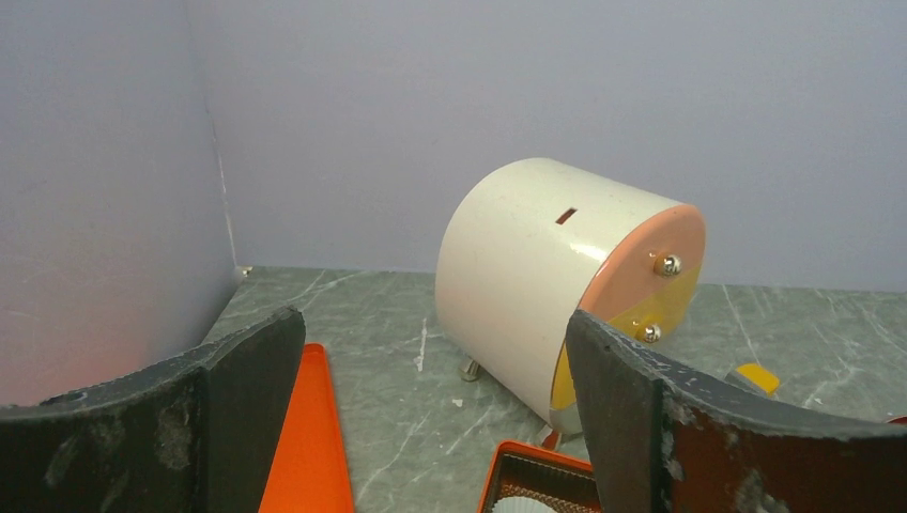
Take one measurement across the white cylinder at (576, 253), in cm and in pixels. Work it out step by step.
Physical size ~ 22.2 cm
Endpoints: (481, 365), (633, 188)
Size in the image = sqrt((633 - 481)**2 + (365 - 188)**2) = 233 px
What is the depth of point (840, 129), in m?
0.653
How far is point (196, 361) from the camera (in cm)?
9.5
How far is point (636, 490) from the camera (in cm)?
9.3
